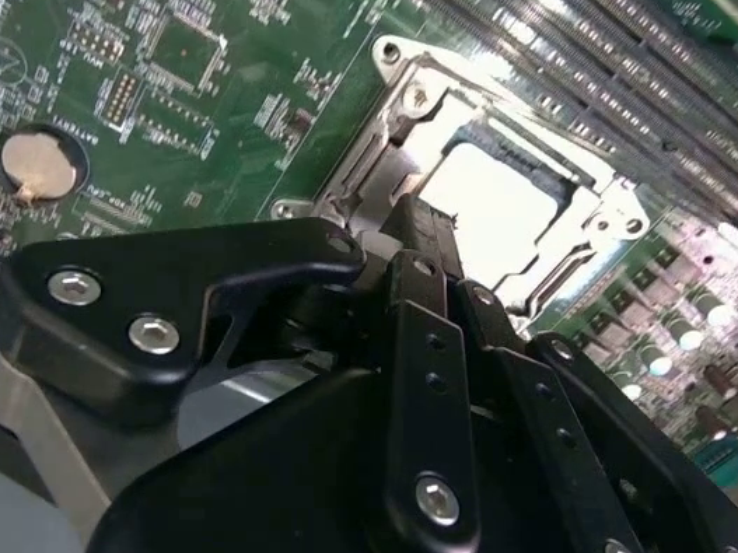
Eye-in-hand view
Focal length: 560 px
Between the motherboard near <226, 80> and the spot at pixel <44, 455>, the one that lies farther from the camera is the motherboard near <226, 80>.
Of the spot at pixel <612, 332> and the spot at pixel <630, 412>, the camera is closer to the spot at pixel <630, 412>.
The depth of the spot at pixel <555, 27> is 143 millimeters.
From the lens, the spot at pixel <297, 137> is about 160 millimeters away.
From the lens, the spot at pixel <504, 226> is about 167 millimeters away.
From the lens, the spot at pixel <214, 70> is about 150 millimeters away.
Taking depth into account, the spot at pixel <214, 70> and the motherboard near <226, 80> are 4 millimeters apart.
